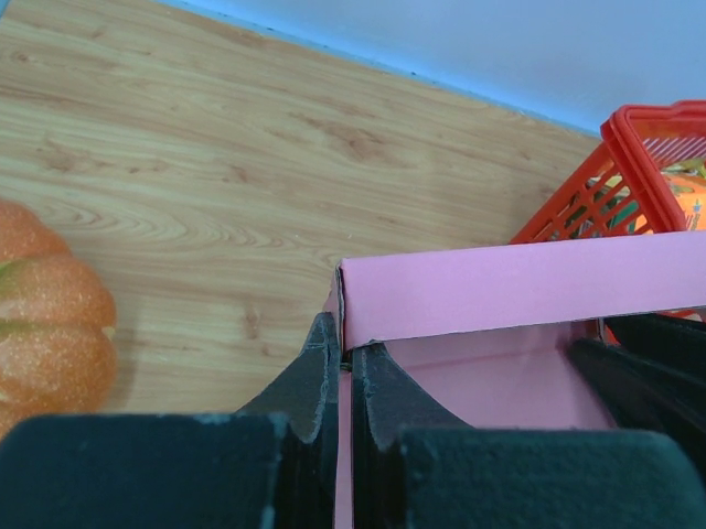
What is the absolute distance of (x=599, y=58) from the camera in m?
0.718

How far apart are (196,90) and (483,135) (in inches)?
16.40

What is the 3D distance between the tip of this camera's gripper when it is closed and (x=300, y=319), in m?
0.359

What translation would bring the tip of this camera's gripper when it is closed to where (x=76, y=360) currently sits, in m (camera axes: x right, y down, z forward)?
(-0.180, 0.045, 0.161)

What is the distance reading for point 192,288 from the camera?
1.563 feet

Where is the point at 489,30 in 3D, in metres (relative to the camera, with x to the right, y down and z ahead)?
(0.194, -0.334, 0.680)

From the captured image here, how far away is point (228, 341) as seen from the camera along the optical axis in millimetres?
467

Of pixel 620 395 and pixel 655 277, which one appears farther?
pixel 620 395

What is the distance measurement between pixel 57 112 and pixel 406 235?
0.413 m

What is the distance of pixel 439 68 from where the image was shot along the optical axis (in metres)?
0.738

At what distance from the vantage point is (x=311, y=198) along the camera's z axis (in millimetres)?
570

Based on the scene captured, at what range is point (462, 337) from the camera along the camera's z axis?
0.632ft

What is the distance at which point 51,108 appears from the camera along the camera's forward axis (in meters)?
0.508

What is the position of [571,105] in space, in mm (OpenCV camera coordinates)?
(367, -267, 798)

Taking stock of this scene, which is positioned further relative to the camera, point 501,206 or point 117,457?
point 501,206

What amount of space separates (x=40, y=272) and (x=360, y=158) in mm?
405

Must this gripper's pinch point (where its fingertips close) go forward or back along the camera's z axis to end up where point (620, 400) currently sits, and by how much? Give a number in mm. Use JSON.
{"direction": "forward", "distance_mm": 27}

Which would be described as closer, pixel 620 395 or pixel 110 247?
pixel 620 395

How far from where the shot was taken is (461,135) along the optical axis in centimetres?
71.1

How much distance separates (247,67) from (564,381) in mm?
577

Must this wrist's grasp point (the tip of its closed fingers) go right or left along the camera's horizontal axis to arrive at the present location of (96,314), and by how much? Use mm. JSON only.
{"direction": "left", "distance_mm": 180}

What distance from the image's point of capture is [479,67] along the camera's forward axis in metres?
0.739

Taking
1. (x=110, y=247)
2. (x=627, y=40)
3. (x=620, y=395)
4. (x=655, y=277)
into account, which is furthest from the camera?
(x=627, y=40)

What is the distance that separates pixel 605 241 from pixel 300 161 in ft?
1.634

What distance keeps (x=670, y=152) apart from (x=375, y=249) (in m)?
0.349

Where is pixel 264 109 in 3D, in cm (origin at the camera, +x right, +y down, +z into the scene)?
(-11.3, -19.7, 60.6)

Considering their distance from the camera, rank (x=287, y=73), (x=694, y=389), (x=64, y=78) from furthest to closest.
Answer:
(x=287, y=73) > (x=64, y=78) > (x=694, y=389)
